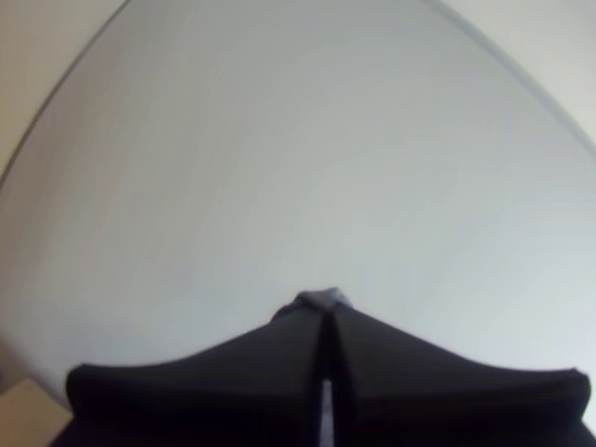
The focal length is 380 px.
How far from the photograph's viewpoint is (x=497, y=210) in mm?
781

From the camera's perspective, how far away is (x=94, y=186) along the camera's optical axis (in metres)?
0.737

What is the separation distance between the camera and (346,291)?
2.484 feet

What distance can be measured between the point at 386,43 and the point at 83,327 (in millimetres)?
932

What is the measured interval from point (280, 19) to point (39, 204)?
27.42 inches

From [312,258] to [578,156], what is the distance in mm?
762

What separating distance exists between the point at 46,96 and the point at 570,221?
4.427 ft

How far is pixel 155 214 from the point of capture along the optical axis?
742mm

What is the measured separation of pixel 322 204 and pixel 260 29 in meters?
0.421

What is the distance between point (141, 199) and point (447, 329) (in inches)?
27.94

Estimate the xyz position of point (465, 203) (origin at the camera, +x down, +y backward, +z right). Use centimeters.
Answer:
(-4.4, -77.7, 36.7)

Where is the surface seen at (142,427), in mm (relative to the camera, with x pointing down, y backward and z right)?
(27, -42, -21)

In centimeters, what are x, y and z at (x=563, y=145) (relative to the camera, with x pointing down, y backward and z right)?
(-20.1, -80.2, 68.9)

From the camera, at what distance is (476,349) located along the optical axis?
77.0cm

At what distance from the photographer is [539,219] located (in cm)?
78.8

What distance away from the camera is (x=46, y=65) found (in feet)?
2.448

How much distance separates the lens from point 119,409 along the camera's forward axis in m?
0.041

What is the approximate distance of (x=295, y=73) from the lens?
773 millimetres
